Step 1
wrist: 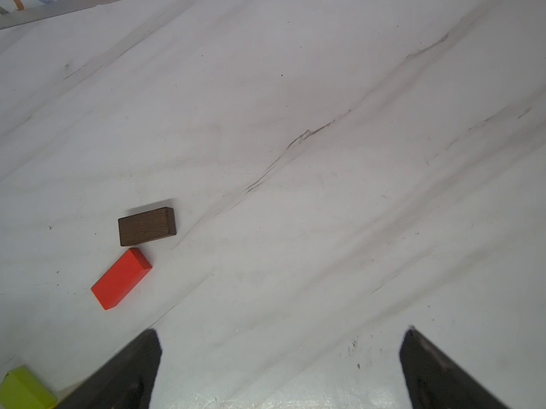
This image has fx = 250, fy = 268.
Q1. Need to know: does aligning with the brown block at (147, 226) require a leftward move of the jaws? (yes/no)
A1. yes

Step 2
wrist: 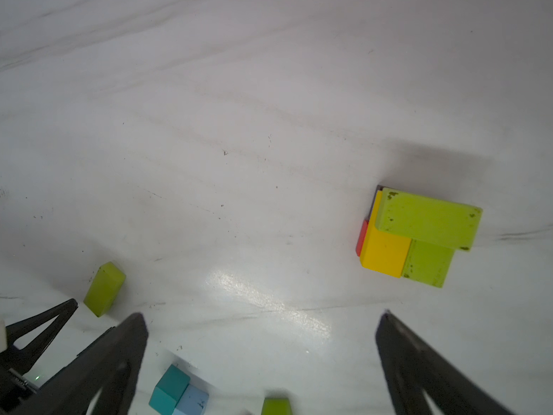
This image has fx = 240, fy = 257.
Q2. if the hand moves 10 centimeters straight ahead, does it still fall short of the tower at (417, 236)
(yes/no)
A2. no

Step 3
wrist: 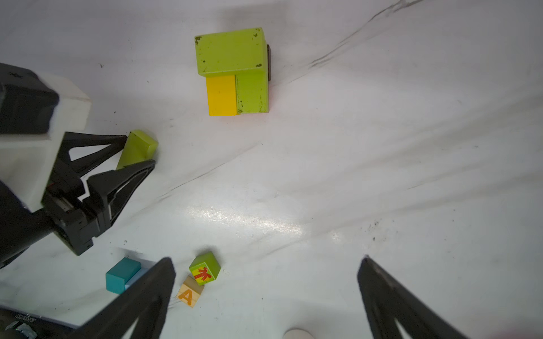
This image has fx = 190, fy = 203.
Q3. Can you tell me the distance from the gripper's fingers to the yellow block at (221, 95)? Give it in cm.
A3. 15.1 centimeters

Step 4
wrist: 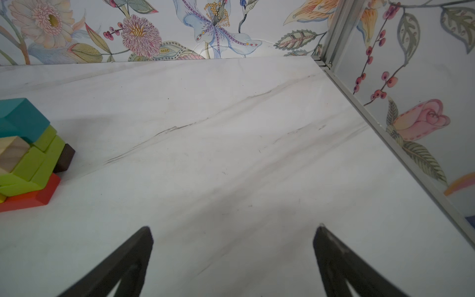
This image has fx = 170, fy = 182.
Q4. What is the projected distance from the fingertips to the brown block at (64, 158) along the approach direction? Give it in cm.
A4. 10.7 centimeters

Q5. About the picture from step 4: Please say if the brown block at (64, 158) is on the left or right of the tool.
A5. left

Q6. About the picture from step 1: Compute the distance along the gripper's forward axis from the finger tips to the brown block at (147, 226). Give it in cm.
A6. 17.3 centimeters

